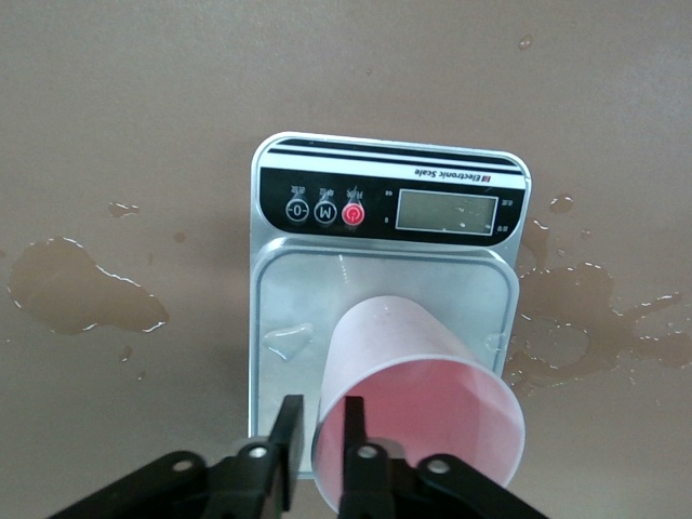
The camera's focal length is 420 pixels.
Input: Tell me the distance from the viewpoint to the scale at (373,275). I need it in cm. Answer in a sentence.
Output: The distance between the lens and the scale at (373,275) is 22.0cm.
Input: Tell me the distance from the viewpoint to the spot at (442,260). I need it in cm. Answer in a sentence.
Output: The distance between the lens and the spot at (442,260) is 22.1cm.
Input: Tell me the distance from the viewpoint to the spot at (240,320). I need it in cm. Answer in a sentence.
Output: The distance between the lens and the spot at (240,320) is 25.7cm.
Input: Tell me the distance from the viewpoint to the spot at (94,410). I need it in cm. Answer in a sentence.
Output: The distance between the lens and the spot at (94,410) is 26.7cm.
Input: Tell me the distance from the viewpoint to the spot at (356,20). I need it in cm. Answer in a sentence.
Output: The distance between the lens and the spot at (356,20) is 21.0cm.
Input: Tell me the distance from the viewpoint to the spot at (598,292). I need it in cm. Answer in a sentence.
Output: The distance between the lens and the spot at (598,292) is 27.5cm.
